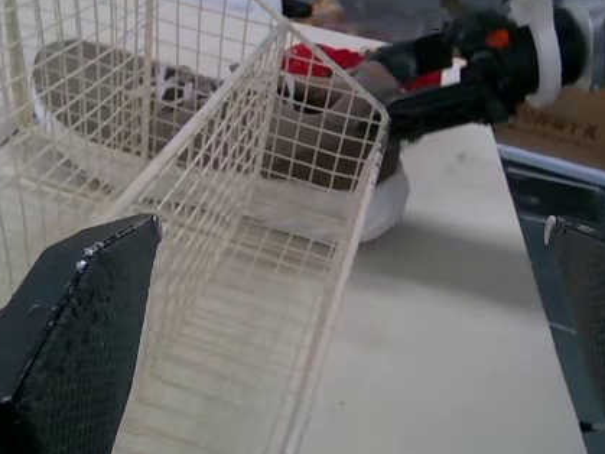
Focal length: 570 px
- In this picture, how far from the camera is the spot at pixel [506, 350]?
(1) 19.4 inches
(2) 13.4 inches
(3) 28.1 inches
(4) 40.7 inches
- (2) 13.4 inches
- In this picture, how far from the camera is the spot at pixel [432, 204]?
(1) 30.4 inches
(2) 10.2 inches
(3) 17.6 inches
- (3) 17.6 inches
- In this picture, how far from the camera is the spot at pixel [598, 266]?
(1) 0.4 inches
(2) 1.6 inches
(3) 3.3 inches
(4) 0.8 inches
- (3) 3.3 inches
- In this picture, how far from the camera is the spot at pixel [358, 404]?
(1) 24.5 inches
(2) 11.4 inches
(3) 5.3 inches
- (2) 11.4 inches
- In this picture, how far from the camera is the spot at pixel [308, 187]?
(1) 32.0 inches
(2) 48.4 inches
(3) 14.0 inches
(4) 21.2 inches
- (3) 14.0 inches
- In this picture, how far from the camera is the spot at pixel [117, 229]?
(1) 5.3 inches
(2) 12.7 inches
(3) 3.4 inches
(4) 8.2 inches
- (3) 3.4 inches
